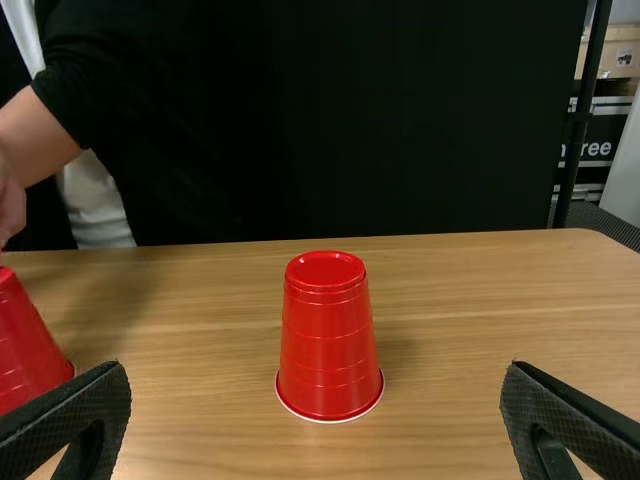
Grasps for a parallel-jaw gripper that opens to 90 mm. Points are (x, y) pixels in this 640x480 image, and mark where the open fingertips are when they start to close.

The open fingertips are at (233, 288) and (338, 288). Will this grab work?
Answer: No

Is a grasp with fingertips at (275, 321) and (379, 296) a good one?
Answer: Yes

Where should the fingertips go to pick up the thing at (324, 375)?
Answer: [[269, 310], [384, 306]]

